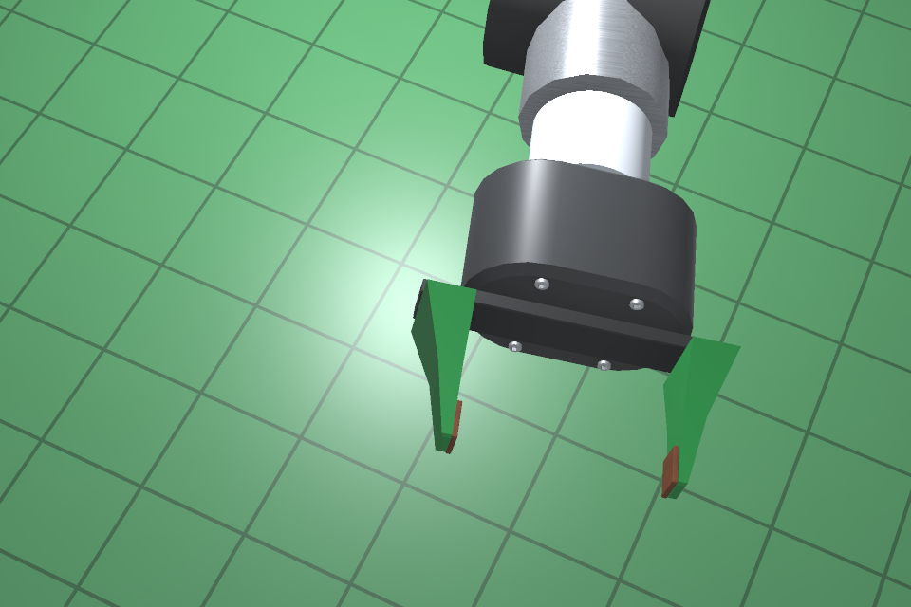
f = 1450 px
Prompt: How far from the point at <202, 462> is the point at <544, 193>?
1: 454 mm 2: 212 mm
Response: 2: 212 mm

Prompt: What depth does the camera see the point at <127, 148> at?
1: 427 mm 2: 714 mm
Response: 2: 714 mm

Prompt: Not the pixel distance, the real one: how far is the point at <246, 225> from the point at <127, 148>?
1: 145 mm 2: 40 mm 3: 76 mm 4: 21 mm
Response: 3: 76 mm

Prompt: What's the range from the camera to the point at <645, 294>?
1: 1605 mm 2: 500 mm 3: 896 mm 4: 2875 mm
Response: 2: 500 mm

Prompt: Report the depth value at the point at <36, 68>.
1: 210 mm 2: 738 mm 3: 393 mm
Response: 2: 738 mm

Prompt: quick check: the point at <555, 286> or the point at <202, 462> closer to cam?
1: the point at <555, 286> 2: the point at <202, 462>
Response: 1: the point at <555, 286>

